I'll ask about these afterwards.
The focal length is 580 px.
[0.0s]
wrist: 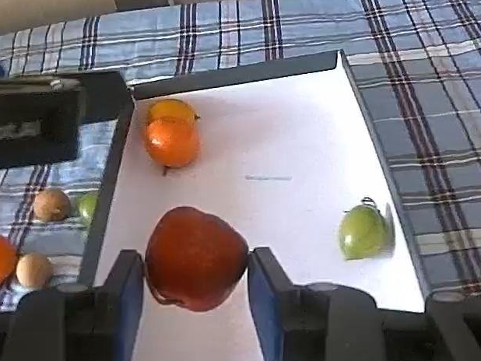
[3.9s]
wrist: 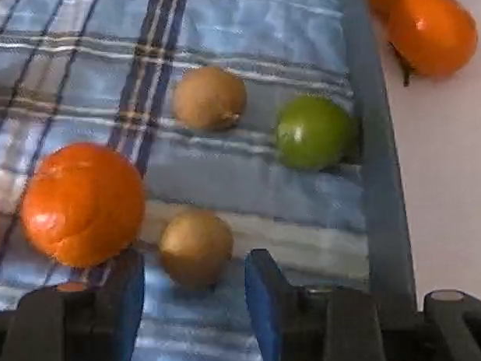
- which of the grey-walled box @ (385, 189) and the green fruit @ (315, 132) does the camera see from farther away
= green fruit
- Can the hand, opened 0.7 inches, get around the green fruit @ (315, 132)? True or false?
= false
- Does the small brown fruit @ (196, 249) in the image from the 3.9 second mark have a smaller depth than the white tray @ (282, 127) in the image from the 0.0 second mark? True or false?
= true
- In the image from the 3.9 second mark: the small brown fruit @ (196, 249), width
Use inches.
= 1
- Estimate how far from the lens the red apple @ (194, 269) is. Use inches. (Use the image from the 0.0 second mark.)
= 5
